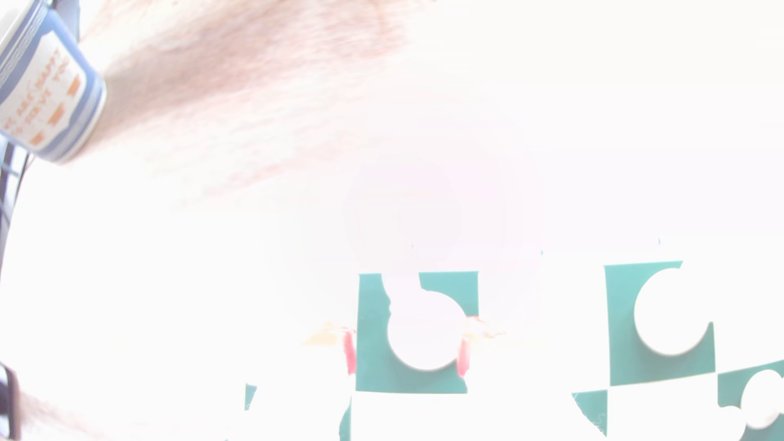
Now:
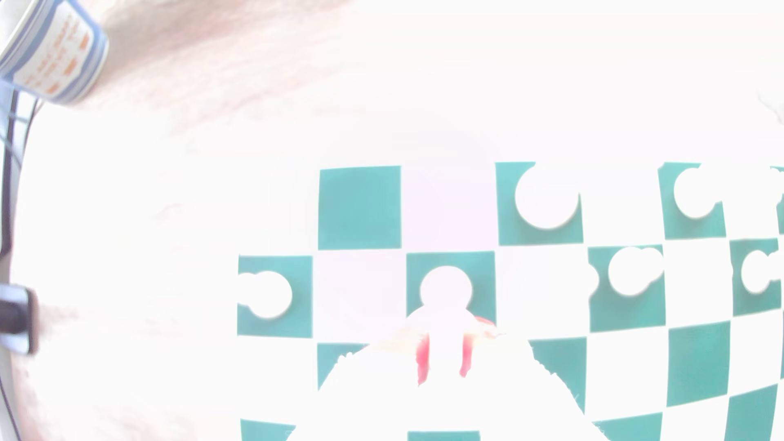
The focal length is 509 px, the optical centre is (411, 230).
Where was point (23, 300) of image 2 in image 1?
[4, 381]
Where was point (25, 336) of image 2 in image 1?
[5, 419]
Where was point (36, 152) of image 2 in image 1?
[24, 215]
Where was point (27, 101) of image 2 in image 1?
[20, 153]
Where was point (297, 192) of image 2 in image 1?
[326, 305]
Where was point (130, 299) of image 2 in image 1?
[111, 413]
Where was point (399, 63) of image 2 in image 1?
[469, 127]
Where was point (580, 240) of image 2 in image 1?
[711, 369]
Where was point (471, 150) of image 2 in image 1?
[572, 249]
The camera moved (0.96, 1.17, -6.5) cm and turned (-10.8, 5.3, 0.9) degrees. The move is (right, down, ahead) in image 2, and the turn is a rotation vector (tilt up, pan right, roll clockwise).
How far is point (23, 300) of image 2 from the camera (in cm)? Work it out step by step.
Match in image 1: (4, 381)
Lens distortion: too large to triangulate
Estimated depth ≈ 22.5 cm
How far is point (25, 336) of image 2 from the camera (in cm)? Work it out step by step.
Match in image 1: (5, 419)
Lens distortion: too large to triangulate
Estimated depth ≈ 22.1 cm
